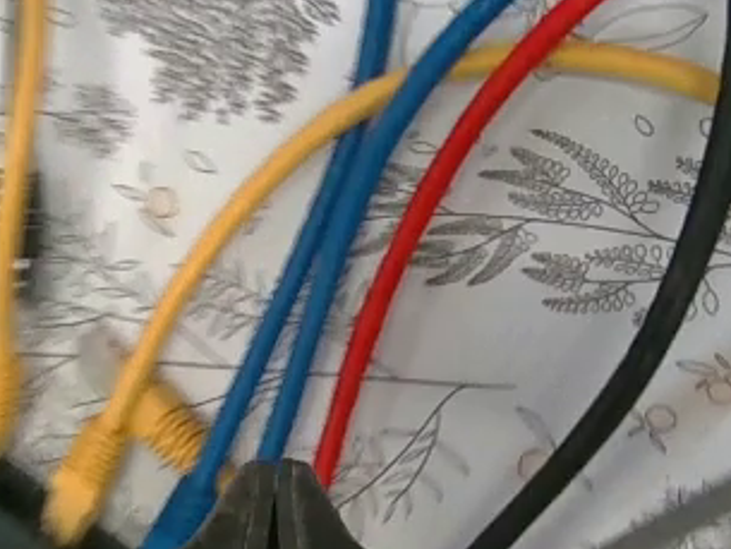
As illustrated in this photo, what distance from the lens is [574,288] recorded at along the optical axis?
201mm

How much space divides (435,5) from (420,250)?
0.051m

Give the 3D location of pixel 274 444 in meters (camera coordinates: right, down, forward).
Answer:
(-0.021, 0.040, 0.216)

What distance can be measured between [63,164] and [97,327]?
0.042 m

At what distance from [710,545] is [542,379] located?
0.159 ft

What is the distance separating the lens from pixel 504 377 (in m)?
0.207

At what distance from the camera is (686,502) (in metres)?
0.198

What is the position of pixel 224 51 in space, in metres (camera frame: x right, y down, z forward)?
(-0.033, -0.051, 0.219)

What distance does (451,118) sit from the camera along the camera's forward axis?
205 mm

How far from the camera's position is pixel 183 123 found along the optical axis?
0.224 metres

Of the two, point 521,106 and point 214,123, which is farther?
point 214,123

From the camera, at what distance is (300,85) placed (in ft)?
0.702

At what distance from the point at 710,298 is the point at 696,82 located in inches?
1.64

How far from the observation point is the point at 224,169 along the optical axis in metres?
0.222

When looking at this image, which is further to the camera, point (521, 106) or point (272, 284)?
point (272, 284)

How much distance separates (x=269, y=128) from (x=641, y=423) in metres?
0.104

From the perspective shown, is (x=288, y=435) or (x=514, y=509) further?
(x=288, y=435)

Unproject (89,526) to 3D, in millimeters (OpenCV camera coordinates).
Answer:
(-73, 67, 240)

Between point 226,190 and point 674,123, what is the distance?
9.8cm

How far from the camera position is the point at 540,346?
0.669 feet

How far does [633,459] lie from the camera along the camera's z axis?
0.200 metres
